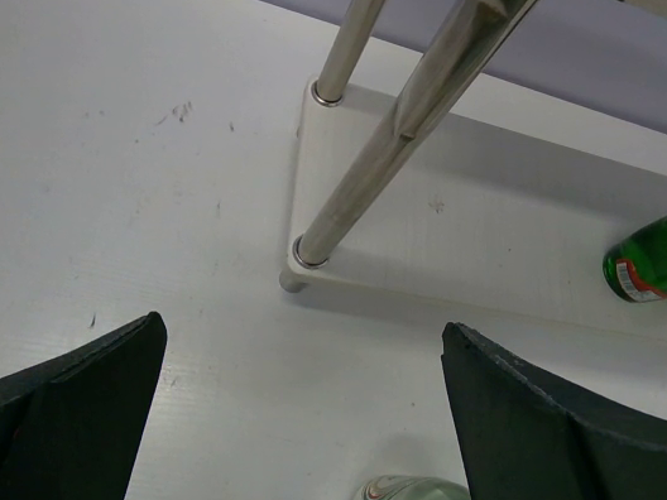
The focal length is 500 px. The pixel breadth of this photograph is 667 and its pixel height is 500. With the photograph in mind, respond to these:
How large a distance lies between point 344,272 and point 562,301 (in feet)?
0.691

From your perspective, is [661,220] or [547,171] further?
[547,171]

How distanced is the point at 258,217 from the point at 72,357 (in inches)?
14.00

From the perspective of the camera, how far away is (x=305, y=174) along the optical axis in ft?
1.351

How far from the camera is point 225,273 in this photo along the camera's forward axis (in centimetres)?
42.7

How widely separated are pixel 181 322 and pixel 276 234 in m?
0.118

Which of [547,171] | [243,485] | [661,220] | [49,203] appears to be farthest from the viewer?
[547,171]

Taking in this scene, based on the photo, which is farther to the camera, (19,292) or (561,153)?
(561,153)

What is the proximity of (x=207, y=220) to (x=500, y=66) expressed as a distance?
0.421m

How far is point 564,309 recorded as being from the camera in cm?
44.7

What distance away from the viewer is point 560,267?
463mm

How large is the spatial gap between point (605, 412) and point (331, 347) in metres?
0.357

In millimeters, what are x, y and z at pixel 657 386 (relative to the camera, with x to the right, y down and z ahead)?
(349, 148, 530)

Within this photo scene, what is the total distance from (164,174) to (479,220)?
11.30 inches

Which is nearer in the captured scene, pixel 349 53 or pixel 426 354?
pixel 349 53

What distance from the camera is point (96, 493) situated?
0.104m

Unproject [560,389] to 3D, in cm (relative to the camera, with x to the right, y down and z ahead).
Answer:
(4.3, 2.6, 9.3)

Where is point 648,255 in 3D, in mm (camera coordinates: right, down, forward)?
(276, 5, 437)

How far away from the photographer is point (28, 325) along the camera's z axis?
0.362 m

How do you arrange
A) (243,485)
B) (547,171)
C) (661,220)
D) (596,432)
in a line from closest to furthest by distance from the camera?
1. (596,432)
2. (243,485)
3. (661,220)
4. (547,171)

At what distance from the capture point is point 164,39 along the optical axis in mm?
500

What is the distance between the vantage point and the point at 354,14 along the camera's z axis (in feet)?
1.233

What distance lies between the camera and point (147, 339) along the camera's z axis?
0.134m
